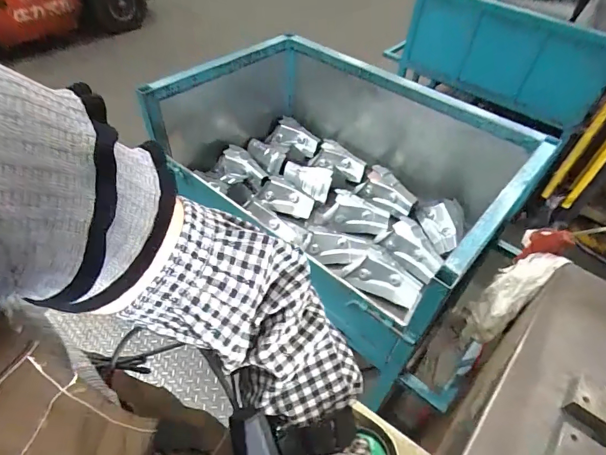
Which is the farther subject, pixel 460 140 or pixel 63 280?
pixel 460 140

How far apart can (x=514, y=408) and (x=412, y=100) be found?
1.04 meters

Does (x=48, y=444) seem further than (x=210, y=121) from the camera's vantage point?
No

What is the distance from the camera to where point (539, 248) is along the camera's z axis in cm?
70.8

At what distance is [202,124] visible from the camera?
134.4cm

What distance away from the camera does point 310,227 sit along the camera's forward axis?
1.20m

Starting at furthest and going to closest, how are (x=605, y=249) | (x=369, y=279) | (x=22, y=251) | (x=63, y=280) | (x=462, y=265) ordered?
(x=605, y=249)
(x=369, y=279)
(x=462, y=265)
(x=63, y=280)
(x=22, y=251)

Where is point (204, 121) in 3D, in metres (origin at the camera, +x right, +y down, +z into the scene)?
(-0.344, -0.369, 1.317)

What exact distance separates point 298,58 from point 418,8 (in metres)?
1.15

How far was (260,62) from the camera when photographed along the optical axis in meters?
1.29

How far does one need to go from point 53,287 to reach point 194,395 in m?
0.51

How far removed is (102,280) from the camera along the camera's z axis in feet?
0.64

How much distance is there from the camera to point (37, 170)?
0.506 feet

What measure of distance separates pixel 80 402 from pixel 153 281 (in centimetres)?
6.9

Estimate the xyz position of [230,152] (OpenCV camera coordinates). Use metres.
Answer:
(-0.263, -0.272, 1.366)

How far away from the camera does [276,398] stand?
284 mm

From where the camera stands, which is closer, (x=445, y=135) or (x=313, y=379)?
(x=313, y=379)

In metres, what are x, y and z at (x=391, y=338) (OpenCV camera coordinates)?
(0.220, 0.277, 0.945)

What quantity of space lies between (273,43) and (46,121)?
1.33 meters

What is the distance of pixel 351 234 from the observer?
126.3 centimetres

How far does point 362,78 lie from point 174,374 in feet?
3.61

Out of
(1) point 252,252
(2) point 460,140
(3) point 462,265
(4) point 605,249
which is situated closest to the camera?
(1) point 252,252

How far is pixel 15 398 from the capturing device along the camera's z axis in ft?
0.53
